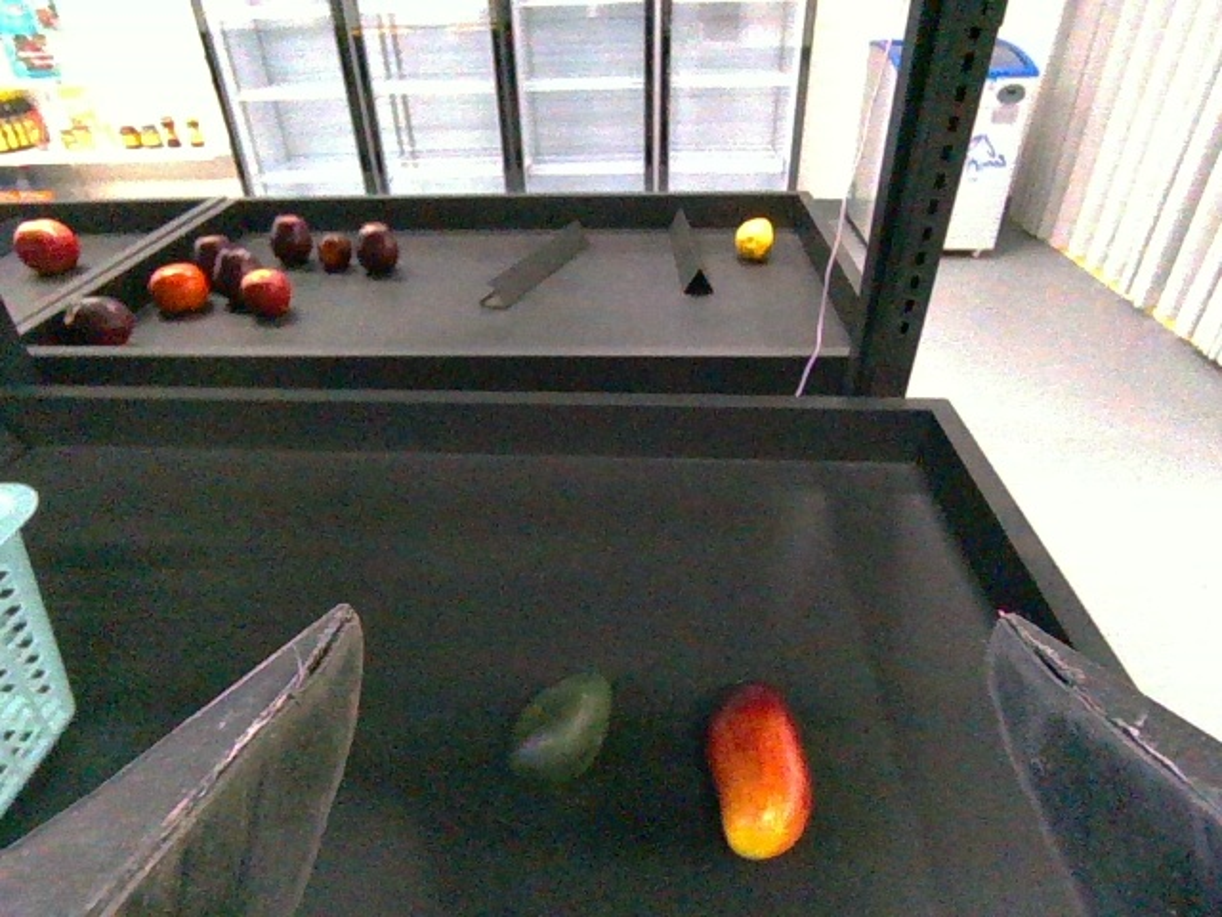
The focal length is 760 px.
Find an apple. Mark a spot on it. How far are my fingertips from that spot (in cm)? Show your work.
Where the fingertips would meet: pixel (670, 638), depth: about 10.0 cm
Apple: pixel (44, 243), depth: about 138.4 cm
Ahead = object depth - fingertip depth = 138.4 - 10.0 = 128.4 cm
Right of the fingertips: about -104.9 cm
Down from the fingertips: about -43.4 cm
Straight-line distance = sqrt(ahead^2 + right^2 + down^2) = sqrt(128.4^2 + (-104.9)^2 + (-43.4)^2) = 171.4 cm
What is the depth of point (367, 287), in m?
1.319
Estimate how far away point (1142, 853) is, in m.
0.074
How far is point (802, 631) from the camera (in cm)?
64.7
